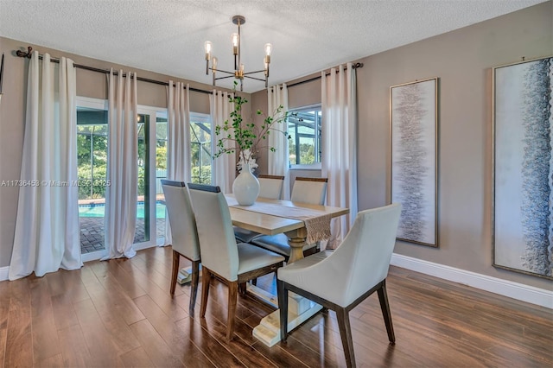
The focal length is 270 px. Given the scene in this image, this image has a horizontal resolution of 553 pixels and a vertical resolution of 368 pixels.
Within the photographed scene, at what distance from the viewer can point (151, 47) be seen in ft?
9.95

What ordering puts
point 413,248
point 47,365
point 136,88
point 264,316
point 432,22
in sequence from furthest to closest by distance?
point 136,88, point 413,248, point 432,22, point 264,316, point 47,365

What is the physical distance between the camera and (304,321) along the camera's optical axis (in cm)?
203

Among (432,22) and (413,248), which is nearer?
(432,22)

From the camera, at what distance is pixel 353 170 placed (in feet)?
11.5

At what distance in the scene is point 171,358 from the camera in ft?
5.45

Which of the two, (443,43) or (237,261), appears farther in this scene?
(443,43)

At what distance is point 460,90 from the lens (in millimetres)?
2680

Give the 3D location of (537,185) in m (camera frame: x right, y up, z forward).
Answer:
(2.21, -0.01, 2.28)

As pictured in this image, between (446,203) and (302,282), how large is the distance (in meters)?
2.03

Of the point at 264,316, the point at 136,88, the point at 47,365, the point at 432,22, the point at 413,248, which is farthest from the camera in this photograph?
the point at 136,88

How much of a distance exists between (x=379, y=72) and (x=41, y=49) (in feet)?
12.8

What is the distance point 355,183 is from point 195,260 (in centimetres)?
223

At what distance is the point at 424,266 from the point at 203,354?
8.03 ft

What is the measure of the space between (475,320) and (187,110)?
13.5 ft

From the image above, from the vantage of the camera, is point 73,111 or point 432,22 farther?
point 73,111

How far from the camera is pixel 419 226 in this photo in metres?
2.98

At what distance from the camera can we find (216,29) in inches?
104

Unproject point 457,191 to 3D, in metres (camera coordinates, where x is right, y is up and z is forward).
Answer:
(1.84, -0.07, 2.73)

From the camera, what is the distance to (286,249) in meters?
2.32

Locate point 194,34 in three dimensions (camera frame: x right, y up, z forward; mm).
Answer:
(-830, 1524, 2732)

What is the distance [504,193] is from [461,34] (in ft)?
5.24

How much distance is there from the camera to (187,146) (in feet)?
13.3
